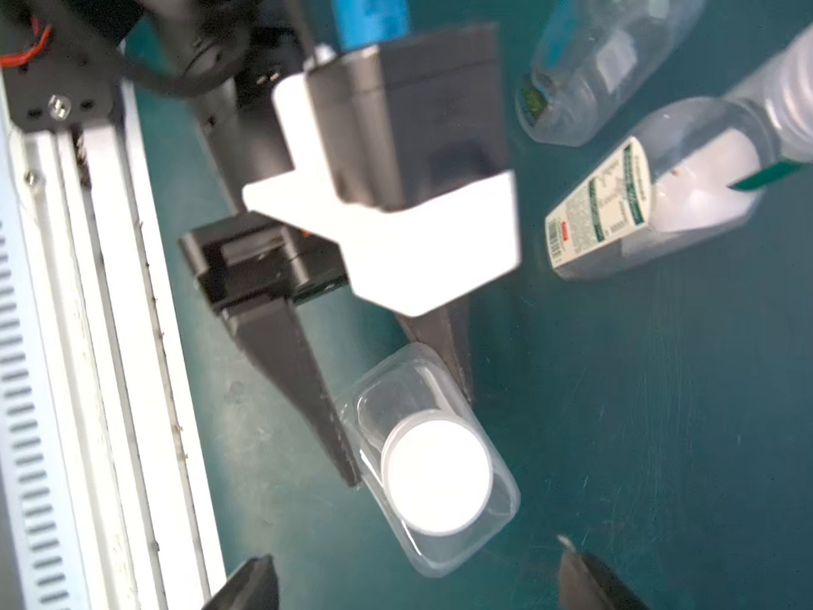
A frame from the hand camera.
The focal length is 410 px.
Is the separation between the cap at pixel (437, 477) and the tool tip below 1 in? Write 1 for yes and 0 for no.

0

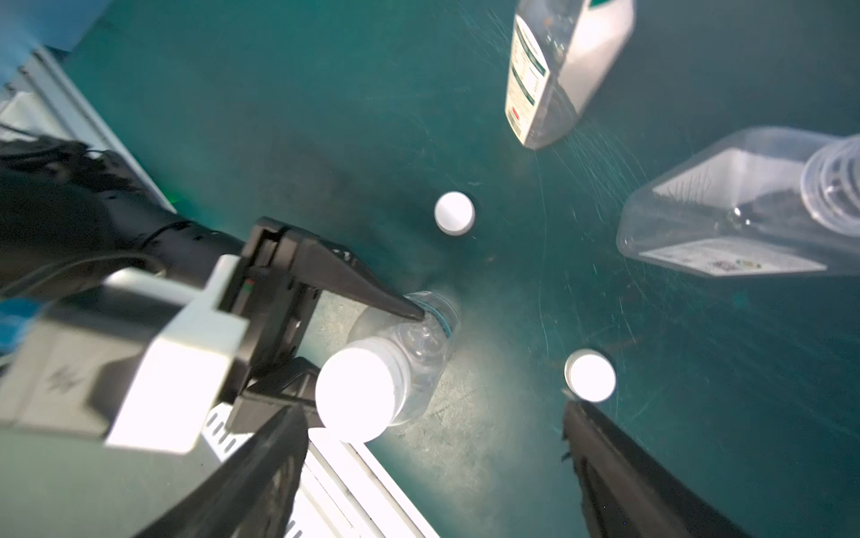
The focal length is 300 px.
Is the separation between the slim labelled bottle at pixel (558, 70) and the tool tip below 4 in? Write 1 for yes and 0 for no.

0

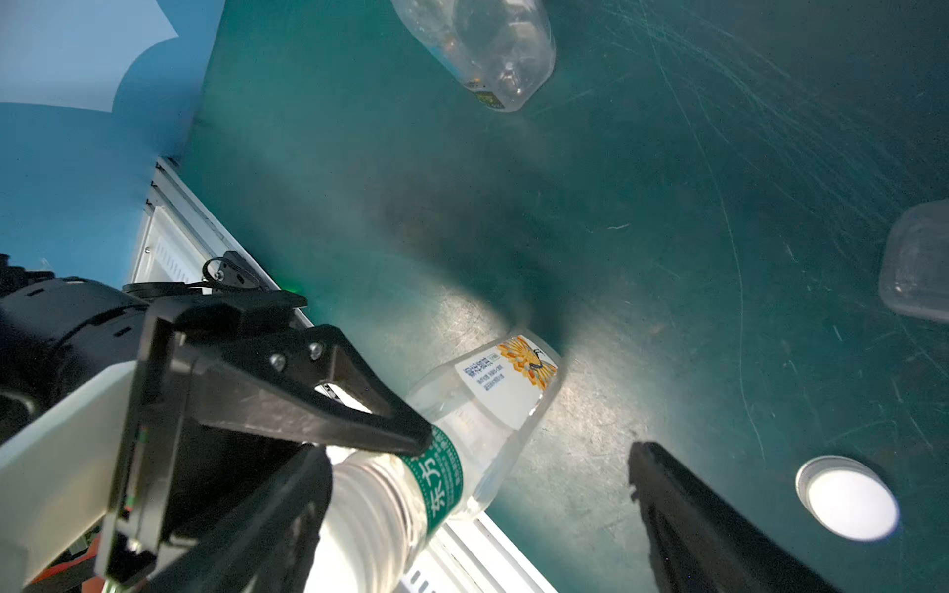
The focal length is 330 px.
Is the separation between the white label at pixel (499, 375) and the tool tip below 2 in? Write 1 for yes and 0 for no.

0

